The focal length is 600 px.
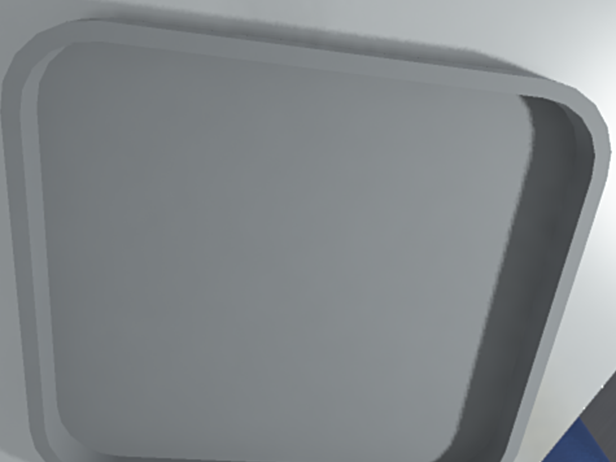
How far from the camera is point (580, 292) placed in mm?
308

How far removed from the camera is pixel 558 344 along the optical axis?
32.0 centimetres

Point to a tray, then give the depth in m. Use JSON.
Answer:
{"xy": [287, 260], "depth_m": 0.292}

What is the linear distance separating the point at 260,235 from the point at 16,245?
0.343 ft

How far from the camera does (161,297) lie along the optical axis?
0.972ft

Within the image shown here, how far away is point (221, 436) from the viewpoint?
330mm

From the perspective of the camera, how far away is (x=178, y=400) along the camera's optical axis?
31.9 centimetres

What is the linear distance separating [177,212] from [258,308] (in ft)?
0.20

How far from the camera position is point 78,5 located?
0.25 m

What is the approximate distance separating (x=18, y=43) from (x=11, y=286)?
0.11 meters

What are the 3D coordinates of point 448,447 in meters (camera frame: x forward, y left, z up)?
(0.340, -0.081, -0.125)

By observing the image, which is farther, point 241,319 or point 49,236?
point 241,319

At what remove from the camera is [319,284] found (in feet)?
0.97

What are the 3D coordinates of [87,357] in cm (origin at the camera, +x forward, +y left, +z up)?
(30.7, 11.1, -6.4)

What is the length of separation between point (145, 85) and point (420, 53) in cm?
11.7

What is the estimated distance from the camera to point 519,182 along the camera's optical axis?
281mm
